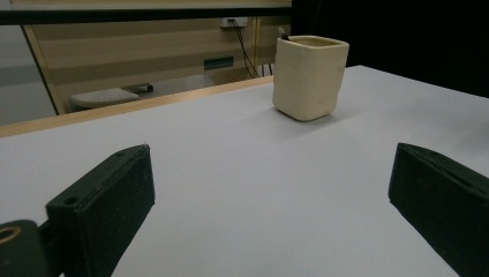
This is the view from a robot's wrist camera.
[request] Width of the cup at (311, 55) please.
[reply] 4 inches.
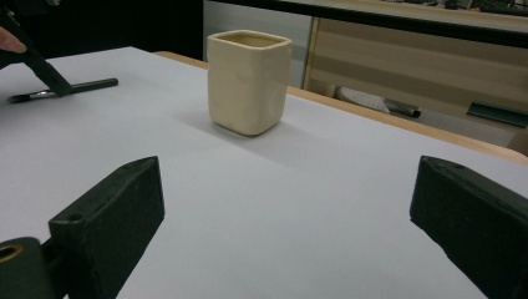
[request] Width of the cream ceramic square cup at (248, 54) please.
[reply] 4 inches.
